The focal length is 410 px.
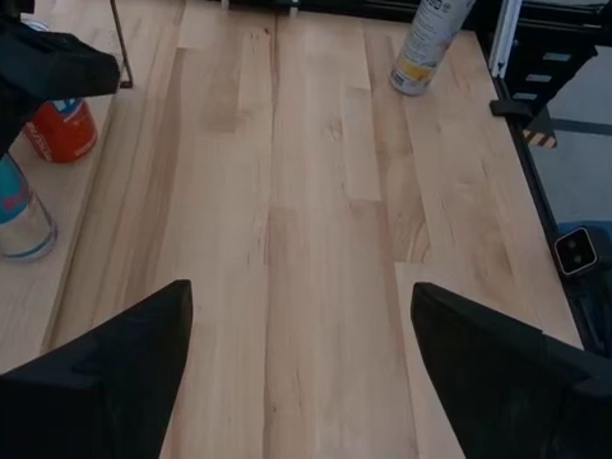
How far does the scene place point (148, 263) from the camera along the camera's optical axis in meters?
0.410

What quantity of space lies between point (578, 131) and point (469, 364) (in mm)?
2167

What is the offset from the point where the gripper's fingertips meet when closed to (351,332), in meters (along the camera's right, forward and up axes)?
(0.042, 0.306, -0.082)

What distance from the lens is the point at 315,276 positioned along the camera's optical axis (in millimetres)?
439

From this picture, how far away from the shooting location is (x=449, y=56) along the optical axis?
0.669 metres

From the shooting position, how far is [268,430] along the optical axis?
0.356 m

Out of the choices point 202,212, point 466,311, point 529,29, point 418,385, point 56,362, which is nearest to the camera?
point 56,362

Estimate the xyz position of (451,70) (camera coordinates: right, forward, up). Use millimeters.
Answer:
(223, 652, 244)

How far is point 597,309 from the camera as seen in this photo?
46.0 centimetres

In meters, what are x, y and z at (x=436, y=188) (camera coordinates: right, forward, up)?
(0.162, 0.529, 0.052)

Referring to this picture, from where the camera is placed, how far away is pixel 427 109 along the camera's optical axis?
0.600 meters

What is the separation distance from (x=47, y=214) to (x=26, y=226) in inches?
1.31

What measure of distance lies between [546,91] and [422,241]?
534 millimetres

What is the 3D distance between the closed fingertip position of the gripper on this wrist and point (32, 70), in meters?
0.183

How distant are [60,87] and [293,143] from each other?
34.9 centimetres

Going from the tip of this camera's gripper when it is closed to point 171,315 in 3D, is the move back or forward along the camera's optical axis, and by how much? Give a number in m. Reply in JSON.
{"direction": "back", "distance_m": 0.026}

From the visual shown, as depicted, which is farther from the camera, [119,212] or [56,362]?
[119,212]

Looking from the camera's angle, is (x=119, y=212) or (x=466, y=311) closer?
(x=466, y=311)

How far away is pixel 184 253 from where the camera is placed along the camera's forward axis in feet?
1.389

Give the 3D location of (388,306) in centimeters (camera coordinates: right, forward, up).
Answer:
(8.5, 43.7, -8.1)

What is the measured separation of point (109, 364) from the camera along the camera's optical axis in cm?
6.0

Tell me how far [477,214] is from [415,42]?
0.233 m

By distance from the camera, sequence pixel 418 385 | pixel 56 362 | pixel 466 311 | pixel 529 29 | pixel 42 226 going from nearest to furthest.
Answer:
pixel 56 362 < pixel 466 311 < pixel 42 226 < pixel 418 385 < pixel 529 29

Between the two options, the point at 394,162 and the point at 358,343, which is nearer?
the point at 358,343

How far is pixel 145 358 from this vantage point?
7.2 centimetres

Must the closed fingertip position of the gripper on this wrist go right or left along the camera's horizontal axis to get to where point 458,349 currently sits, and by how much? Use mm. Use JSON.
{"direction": "right", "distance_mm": 30}

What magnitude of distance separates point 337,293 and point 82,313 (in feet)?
0.823
